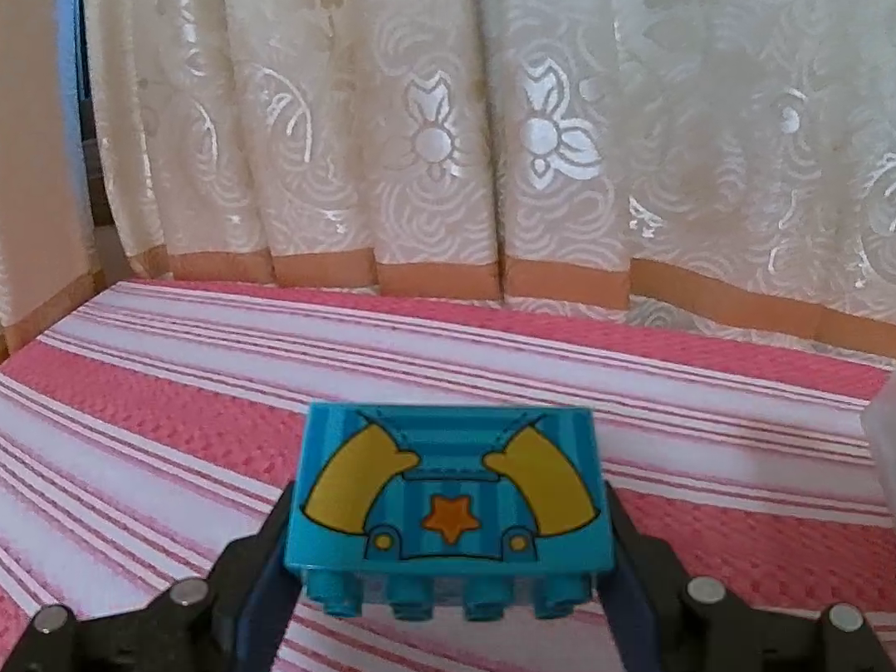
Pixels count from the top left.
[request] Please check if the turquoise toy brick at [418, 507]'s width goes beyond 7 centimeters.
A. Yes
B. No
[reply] B
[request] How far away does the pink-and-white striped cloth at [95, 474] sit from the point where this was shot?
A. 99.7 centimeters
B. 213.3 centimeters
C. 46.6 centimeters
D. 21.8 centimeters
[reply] D
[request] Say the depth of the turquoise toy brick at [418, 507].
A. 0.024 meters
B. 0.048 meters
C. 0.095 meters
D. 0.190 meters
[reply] C
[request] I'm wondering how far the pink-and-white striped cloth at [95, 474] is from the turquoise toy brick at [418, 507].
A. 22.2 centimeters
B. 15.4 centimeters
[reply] A
